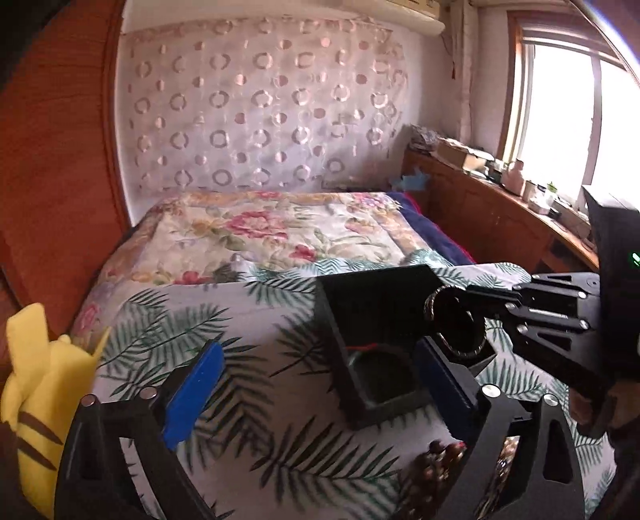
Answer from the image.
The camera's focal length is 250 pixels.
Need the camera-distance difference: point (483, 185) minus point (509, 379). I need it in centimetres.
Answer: Approximately 104.3 centimeters
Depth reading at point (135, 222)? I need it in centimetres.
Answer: Approximately 170.8 centimeters
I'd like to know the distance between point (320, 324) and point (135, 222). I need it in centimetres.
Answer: Approximately 226.8 centimeters
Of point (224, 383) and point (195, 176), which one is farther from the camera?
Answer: Point (195, 176)
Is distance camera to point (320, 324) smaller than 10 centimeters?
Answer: Nope
